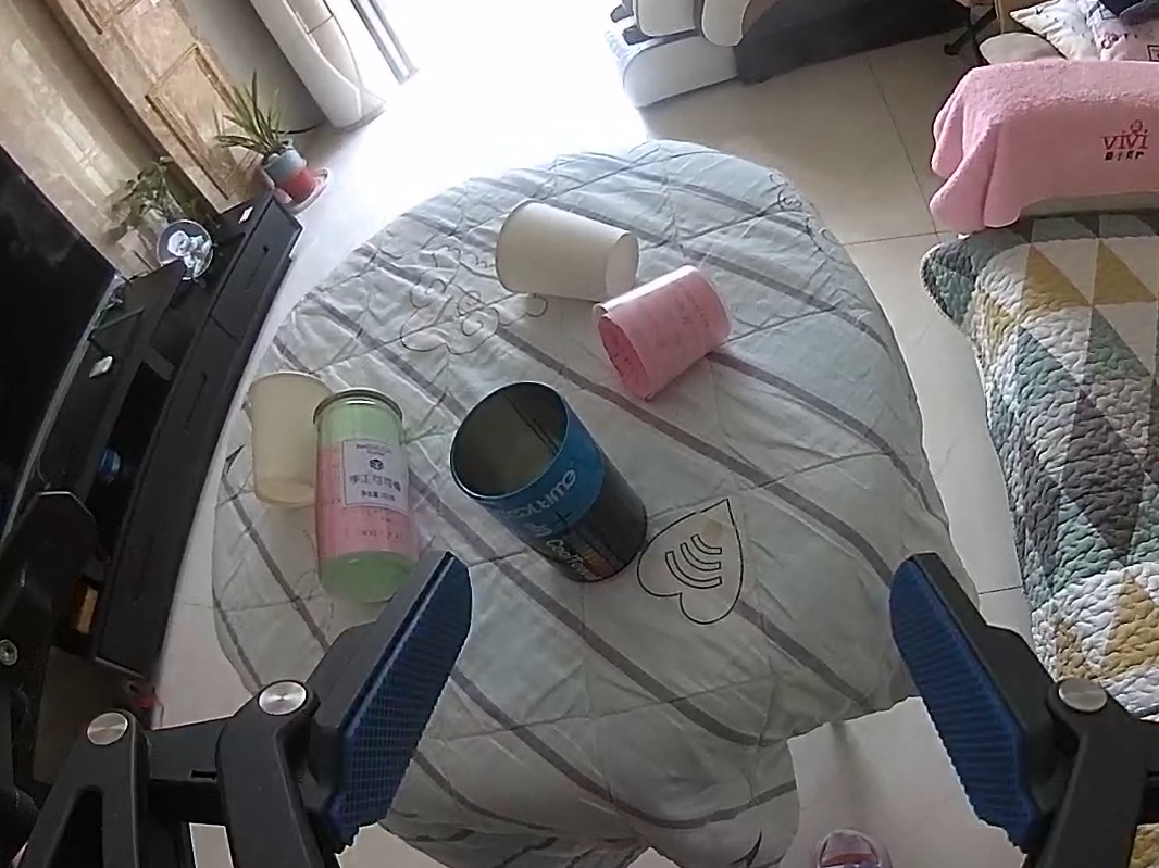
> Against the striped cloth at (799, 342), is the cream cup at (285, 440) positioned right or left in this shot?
Left.
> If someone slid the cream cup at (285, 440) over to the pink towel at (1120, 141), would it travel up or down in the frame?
Up.
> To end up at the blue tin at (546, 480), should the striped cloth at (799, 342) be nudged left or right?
Left.
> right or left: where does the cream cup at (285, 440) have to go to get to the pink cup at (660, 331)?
Right.
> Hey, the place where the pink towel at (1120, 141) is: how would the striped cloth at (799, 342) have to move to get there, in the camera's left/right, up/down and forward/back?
Right by 523 mm, up by 308 mm, forward by 293 mm.
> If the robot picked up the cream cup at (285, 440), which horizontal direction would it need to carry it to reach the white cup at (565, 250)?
Right.
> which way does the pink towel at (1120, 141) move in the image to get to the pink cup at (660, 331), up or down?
Down.
